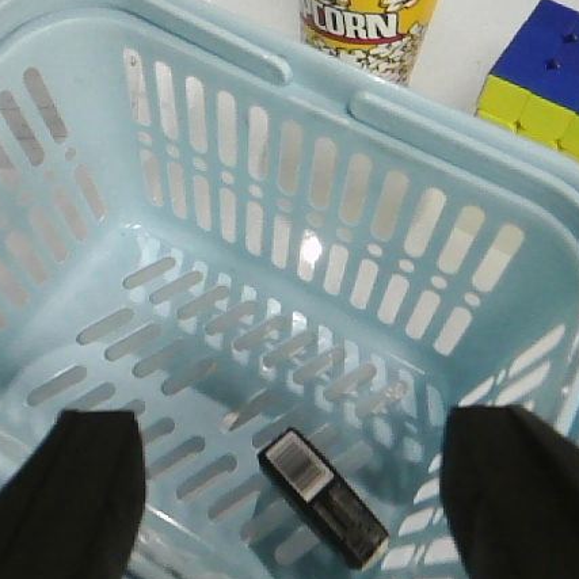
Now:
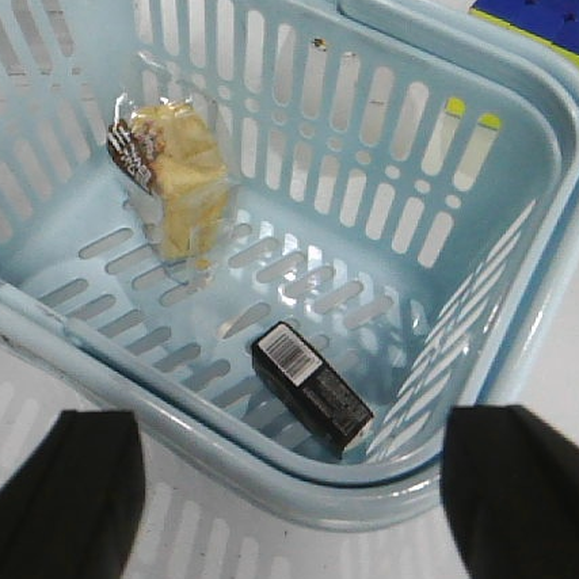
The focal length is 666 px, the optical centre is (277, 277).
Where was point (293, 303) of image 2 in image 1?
[302, 389]
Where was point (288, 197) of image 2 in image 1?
[295, 276]
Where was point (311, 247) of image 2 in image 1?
[320, 327]
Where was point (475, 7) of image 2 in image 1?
[493, 73]
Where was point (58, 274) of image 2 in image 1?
[57, 361]
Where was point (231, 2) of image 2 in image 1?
[232, 96]
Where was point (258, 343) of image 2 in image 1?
[265, 453]
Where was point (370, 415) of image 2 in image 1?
[386, 535]
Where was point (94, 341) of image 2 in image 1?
hidden
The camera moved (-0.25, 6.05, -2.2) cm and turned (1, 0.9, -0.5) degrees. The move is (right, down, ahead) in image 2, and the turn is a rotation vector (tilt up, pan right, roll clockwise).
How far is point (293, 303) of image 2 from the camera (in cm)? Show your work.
In image 1: (302, 389)
Lens distortion: small
With the camera's turn undone = (302, 389) rotated by (-1, -0.9, 0.5) degrees = (291, 401)
Shift in y = 401 − 303 = 98 px
Pixels from centre = 401 − 277 = 124 px
Depth = (focal length × move down − pixels from centre × move ahead) ÷ shift = (666 × 6.05 − 124 × (-2.2)) ÷ 98 = (4029.3 − (-272.8)) ÷ 98 = 4302.1 ÷ 98 = 43.9 cm
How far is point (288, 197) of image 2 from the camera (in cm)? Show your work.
In image 1: (295, 276)
Lens distortion: small
With the camera's turn undone = (295, 276) rotated by (-1, -0.9, 0.5) degrees = (284, 288)
Shift in y = 288 − 197 = 91 px
Pixels from centre = 288 − 277 = 11 px
Depth = (focal length × move down − pixels from centre × move ahead) ÷ shift = (666 × 6.05 − 11 × (-2.2)) ÷ 91 = (4029.3 − (-24.2)) ÷ 91 = 4053.5 ÷ 91 = 44.5 cm
